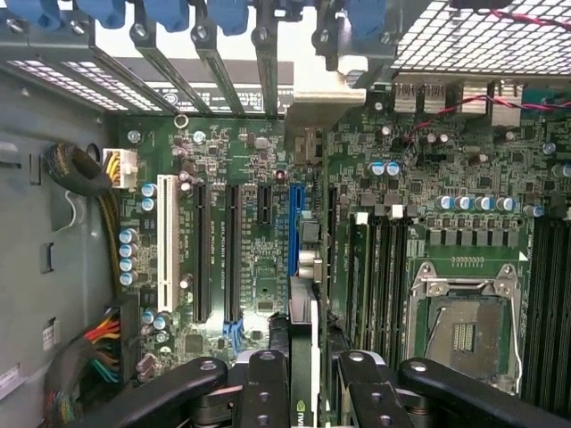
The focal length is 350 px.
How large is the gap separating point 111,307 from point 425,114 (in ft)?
0.748

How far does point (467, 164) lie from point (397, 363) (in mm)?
141

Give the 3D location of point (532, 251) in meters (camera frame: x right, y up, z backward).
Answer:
(0.167, -0.022, -0.234)

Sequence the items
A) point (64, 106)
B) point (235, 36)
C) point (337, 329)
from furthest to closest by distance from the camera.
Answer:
point (64, 106), point (337, 329), point (235, 36)

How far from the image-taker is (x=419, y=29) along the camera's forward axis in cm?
14.1

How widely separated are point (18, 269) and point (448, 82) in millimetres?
239

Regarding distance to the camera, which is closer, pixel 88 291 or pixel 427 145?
pixel 88 291

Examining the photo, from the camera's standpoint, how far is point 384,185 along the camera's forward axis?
9.01 inches

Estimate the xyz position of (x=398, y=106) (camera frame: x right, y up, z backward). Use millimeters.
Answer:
(68, 67, -210)

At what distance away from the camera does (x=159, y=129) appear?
0.224 meters

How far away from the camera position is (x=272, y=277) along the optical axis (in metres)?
0.232

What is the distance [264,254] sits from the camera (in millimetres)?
231

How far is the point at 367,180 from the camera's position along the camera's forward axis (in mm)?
227

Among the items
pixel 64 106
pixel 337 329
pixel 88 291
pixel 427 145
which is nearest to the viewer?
pixel 337 329

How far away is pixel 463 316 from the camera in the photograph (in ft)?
0.769

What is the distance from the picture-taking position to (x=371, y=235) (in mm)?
227

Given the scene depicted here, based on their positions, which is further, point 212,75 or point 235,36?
point 212,75

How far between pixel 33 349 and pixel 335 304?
0.166 metres

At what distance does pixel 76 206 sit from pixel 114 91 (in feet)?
0.209

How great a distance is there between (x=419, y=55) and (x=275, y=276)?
0.151 m

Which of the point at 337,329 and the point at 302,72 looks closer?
the point at 302,72

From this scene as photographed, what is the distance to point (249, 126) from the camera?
22.5cm

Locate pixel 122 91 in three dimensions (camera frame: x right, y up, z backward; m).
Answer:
(-0.079, 0.062, -0.169)
